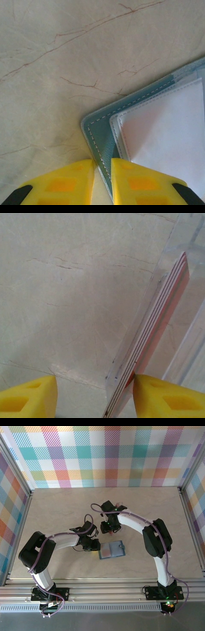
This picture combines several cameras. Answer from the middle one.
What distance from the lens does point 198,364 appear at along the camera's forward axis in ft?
0.413

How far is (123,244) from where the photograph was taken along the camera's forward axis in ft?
0.384

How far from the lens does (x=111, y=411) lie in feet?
0.288

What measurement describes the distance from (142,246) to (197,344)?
0.072m

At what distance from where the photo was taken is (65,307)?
0.129m

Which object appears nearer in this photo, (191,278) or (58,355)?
(191,278)

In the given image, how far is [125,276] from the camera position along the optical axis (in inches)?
4.75

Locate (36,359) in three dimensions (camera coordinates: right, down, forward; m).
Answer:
(-0.050, 0.034, 0.140)

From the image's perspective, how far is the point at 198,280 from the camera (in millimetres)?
116

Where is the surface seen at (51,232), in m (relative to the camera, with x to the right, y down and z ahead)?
(-0.034, -0.055, 0.120)

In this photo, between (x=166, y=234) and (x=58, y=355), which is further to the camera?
(x=58, y=355)

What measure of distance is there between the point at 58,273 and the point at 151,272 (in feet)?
0.200

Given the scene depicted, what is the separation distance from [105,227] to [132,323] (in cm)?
6.3

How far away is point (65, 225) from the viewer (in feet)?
0.389

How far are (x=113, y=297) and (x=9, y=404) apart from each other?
0.083 metres

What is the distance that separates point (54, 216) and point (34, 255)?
2.9 centimetres

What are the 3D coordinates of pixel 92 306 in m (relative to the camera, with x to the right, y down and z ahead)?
(-0.007, -0.006, 0.127)

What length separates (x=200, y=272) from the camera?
0.115m

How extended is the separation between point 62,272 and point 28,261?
0.083 ft

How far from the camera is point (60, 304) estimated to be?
12.9 cm
